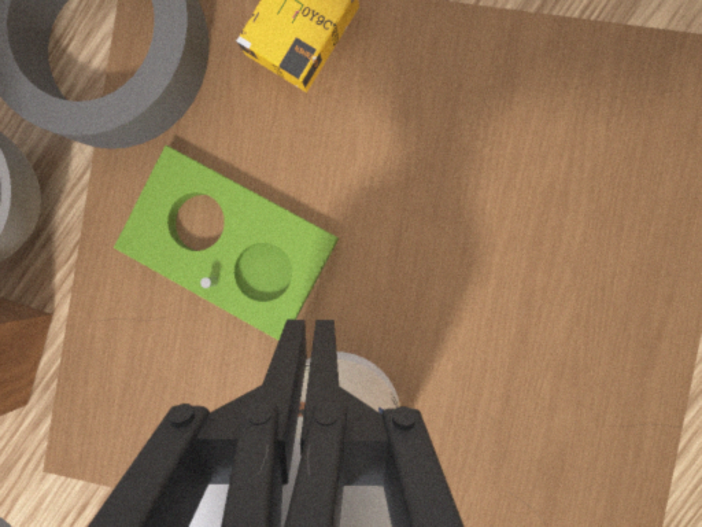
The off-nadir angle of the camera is 4 degrees.
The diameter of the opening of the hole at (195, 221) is 3.1 cm.
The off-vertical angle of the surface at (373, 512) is 36 degrees.
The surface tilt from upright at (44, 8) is 0 degrees.
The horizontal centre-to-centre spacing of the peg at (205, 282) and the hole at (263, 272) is 2.7 cm.
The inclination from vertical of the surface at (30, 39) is 0 degrees.
